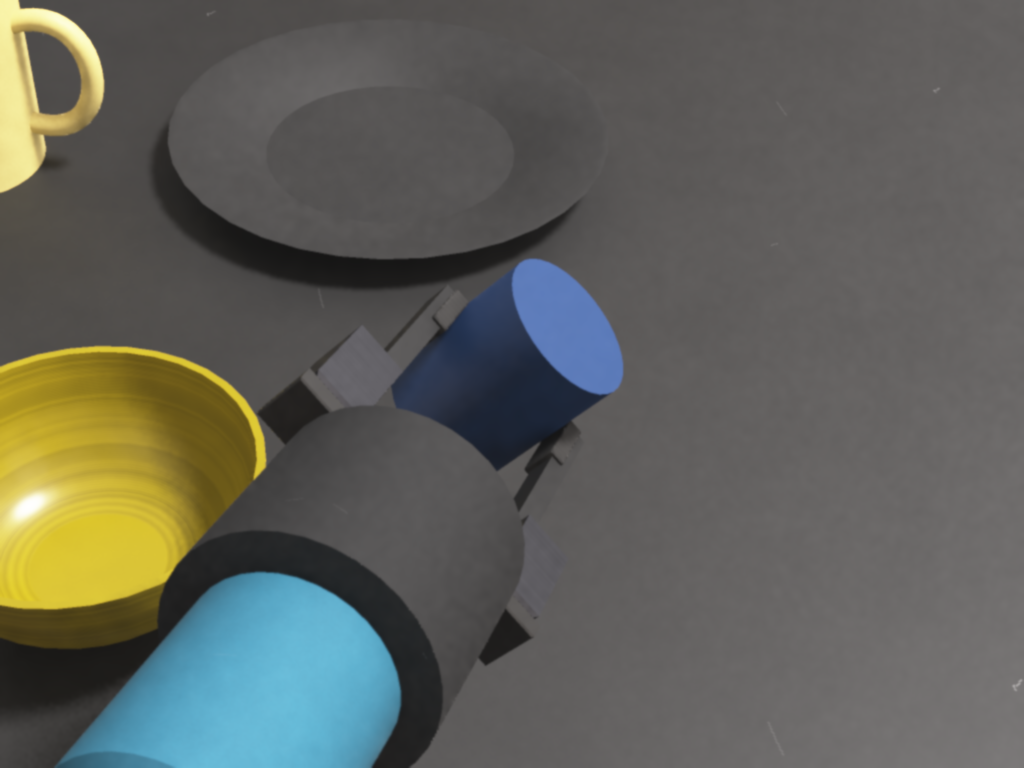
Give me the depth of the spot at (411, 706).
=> Close to 0.343 m.
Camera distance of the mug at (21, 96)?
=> 0.716 m, roughly.
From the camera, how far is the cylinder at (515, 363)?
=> Somewhere near 0.449 m.
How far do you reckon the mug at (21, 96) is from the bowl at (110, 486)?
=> About 0.232 m apart.
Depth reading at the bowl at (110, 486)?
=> Depth: 0.580 m.
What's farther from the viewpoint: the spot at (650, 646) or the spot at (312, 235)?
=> I think the spot at (312, 235).
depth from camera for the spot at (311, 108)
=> 0.788 m from the camera.
